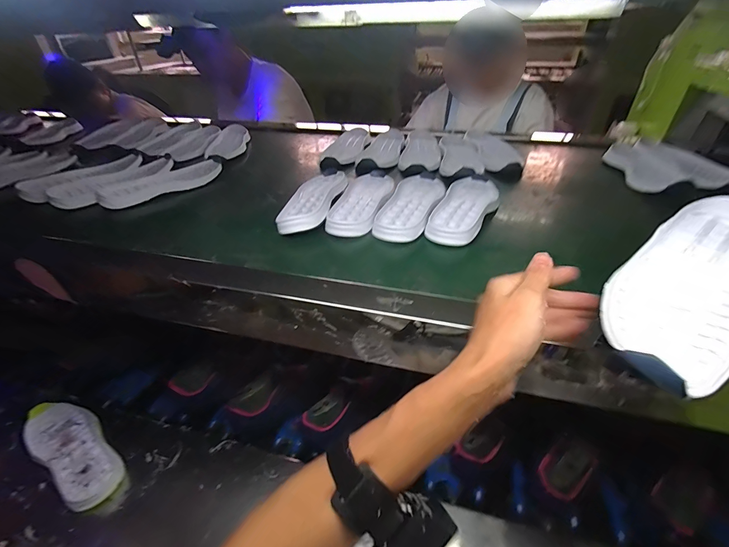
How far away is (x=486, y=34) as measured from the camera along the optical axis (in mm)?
1110

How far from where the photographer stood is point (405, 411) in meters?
0.257

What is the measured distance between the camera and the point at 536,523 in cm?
51.5

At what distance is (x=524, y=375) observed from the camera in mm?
676

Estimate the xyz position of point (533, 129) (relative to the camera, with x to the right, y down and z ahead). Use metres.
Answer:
(0.552, -0.471, 1.118)

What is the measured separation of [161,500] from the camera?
527 millimetres

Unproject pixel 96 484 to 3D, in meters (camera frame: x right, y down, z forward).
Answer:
(-0.424, 0.333, 0.540)

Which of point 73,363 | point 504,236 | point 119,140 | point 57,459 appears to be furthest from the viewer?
point 119,140

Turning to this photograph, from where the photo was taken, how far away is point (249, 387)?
0.623m

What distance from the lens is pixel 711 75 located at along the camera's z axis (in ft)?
2.204

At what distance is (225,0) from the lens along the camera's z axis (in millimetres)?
1086

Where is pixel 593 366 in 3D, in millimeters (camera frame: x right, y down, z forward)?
(443, 180, 661)

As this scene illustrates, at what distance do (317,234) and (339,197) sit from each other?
8.9 centimetres

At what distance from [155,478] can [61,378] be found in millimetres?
384

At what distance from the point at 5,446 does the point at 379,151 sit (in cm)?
90.0

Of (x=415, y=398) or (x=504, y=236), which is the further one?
(x=504, y=236)

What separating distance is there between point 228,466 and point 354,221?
0.451 m

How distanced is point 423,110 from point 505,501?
1222mm

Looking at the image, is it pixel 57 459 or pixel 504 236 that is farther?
pixel 57 459

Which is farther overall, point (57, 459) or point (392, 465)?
point (57, 459)

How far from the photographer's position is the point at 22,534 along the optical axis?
1.631 feet

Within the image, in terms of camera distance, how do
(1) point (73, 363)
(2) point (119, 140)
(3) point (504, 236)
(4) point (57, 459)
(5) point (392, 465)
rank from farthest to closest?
1. (2) point (119, 140)
2. (1) point (73, 363)
3. (4) point (57, 459)
4. (3) point (504, 236)
5. (5) point (392, 465)

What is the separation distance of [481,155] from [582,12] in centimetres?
44.9
